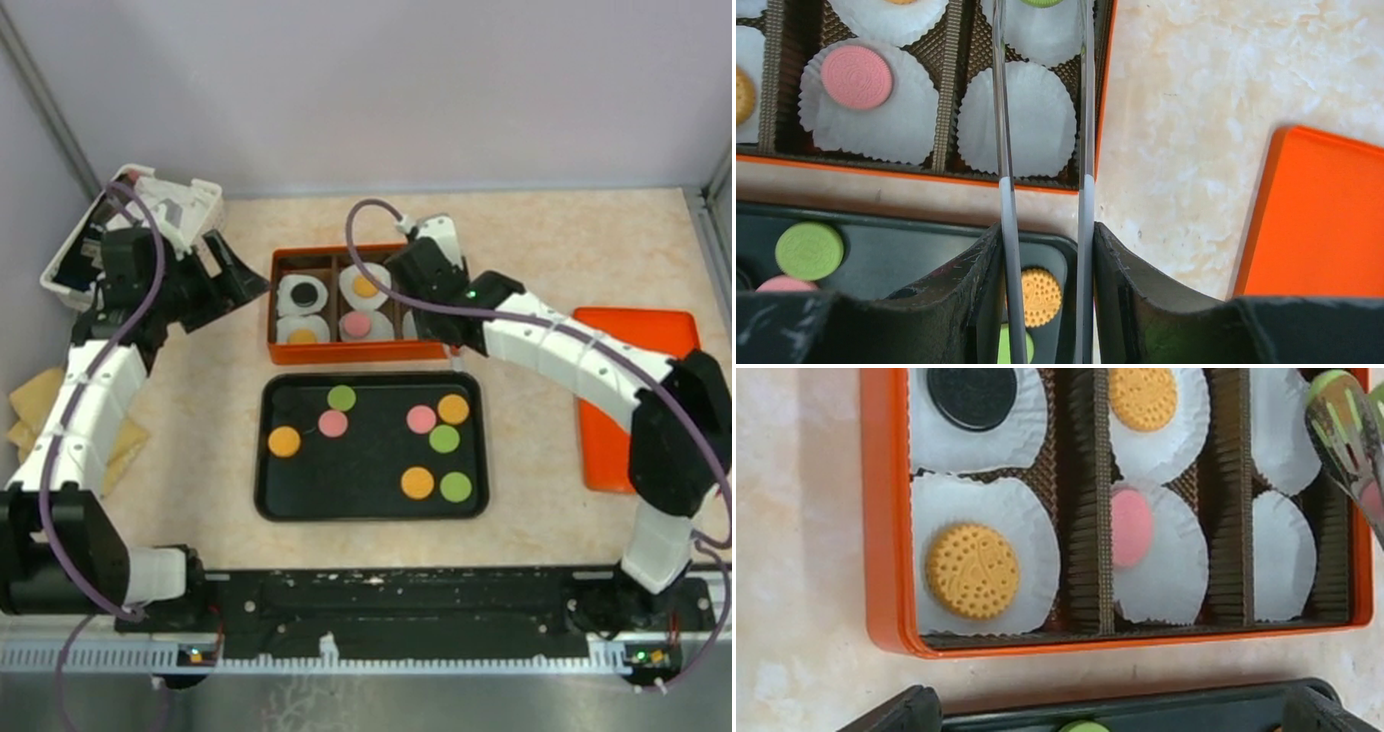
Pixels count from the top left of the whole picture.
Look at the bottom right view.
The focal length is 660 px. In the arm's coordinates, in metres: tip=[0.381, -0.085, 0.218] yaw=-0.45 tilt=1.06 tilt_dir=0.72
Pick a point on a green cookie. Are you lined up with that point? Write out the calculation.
Green cookie: at (1328, 388)
Where the gripper would land if lowered straight down: (872, 678)
Error right in the image ≈ 0.229 m
Error up in the image ≈ 0.166 m
Image right, in the arm's axes = (cos(yaw), sin(yaw)) = (cos(-0.45), sin(-0.45)) = (0.900, -0.435)
Image up, in the arm's axes = (-sin(yaw), cos(yaw)) = (0.435, 0.900)
Move = error right × image right + error up × image up = 0.229 × (0.900, -0.435) + 0.166 × (0.435, 0.900) = (0.278, 0.050) m
New position = tip + move = (0.381, -0.085) + (0.278, 0.050) = (0.659, -0.035) m
Distance to move = √(0.278² + 0.050²) = 0.282 m
Lined up (within 0.02 m)? 0.282 ≥ 0.02, so no
